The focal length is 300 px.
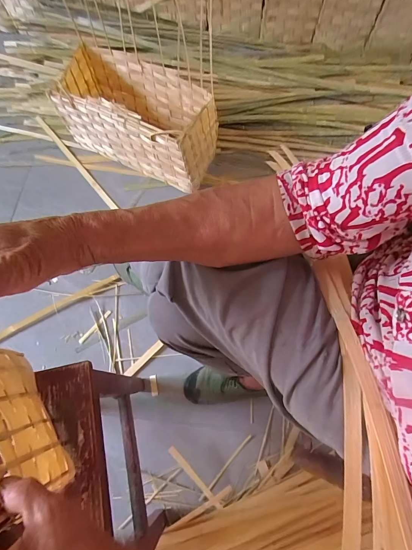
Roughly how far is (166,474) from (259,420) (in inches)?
9.73

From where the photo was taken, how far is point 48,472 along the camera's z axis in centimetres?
31.1

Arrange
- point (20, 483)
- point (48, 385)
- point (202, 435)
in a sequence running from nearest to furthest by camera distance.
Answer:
point (20, 483)
point (48, 385)
point (202, 435)

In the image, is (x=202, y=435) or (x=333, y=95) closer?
(x=202, y=435)

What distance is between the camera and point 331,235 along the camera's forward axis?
0.899 feet

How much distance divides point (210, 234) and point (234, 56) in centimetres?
107.8

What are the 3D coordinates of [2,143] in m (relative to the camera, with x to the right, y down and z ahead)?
(-0.674, -0.428, 1.072)

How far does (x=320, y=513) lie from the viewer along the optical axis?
0.615 m

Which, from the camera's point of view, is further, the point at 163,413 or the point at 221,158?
the point at 221,158

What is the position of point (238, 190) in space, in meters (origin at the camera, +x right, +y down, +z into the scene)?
(0.031, -0.075, 0.284)

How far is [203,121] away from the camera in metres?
0.866

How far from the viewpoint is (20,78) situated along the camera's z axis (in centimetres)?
117.5

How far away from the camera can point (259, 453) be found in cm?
67.8

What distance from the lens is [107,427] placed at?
0.715 m

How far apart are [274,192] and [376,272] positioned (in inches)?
6.06

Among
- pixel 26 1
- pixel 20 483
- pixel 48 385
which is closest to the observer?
pixel 20 483

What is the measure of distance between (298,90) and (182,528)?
1283 mm

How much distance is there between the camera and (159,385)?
749 mm

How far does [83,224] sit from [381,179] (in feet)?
0.737

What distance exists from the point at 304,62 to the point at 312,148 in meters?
0.301

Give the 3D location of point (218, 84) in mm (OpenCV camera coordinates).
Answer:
(45, -635, 1088)

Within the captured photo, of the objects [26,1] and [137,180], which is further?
[26,1]

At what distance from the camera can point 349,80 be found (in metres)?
1.077
